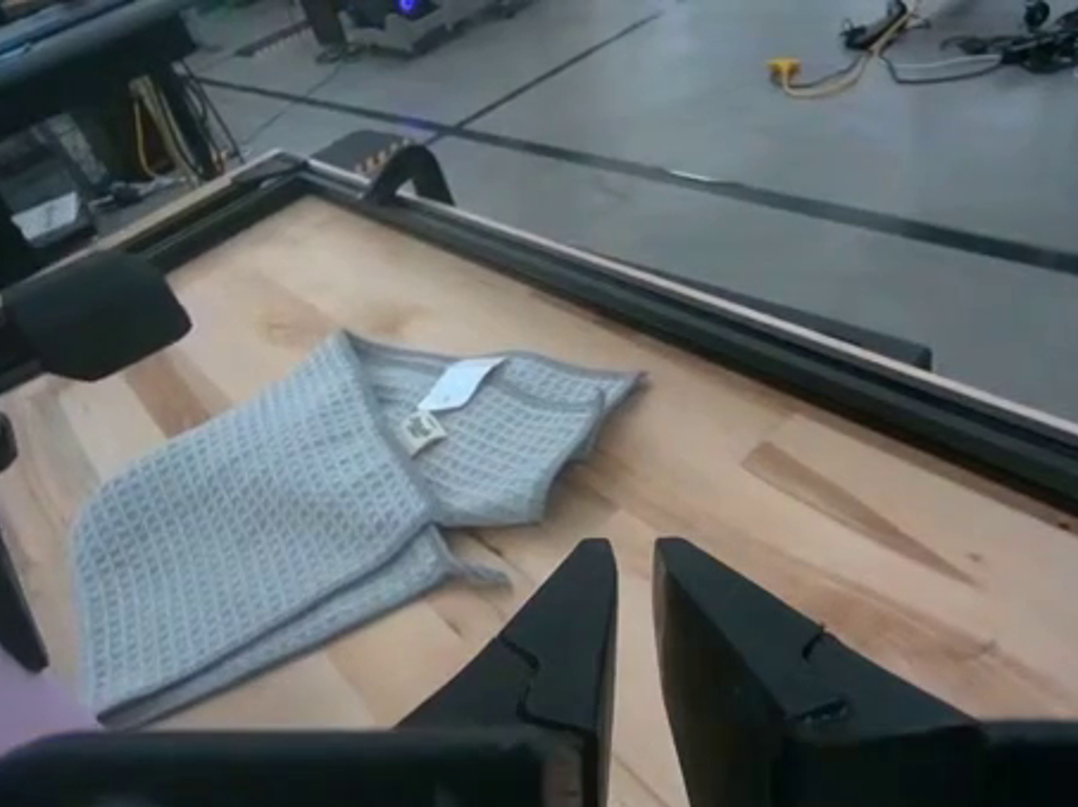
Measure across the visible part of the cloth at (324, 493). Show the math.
Real size ≈ 28.7 cm
Edge pixels: (76, 595), (618, 374)
Size in pixels = √((618 − 76)² + (595 − 374)²) = 585 px
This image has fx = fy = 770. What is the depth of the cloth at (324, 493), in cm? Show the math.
Depth = focal length × real size ÷ size in pixels = 770 × 28.7 ÷ 585 = 37.8 cm
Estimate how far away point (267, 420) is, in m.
0.412
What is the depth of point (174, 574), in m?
0.368
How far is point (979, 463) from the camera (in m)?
0.303
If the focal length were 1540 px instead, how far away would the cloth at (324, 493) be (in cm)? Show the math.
Depth = focal length × real size ÷ size in pixels = 1540 × 28.7 ÷ 585 = 75.6 cm
